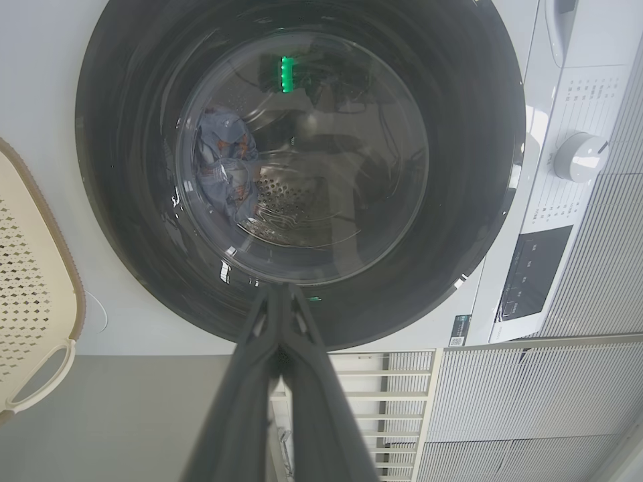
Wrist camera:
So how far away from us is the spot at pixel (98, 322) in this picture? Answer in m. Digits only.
0.489

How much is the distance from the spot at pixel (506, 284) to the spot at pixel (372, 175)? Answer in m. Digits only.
0.256

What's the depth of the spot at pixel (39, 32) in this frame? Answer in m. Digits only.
0.316

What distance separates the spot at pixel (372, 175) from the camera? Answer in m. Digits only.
0.418

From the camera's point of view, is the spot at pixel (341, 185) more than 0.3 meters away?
yes

